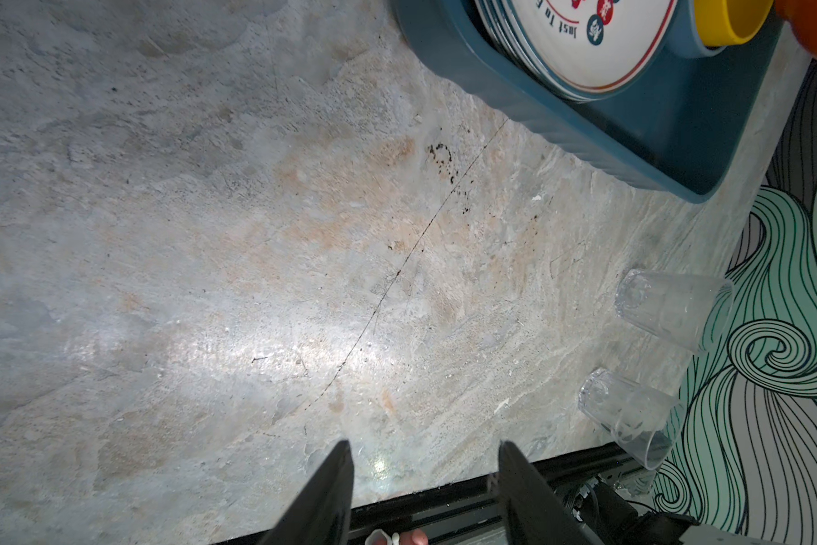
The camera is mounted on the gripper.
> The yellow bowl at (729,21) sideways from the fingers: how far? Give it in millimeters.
238 to the right
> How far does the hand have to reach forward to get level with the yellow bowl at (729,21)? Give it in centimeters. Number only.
23.0
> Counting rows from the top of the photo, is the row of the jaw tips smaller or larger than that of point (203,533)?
smaller
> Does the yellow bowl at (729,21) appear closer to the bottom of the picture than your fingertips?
no
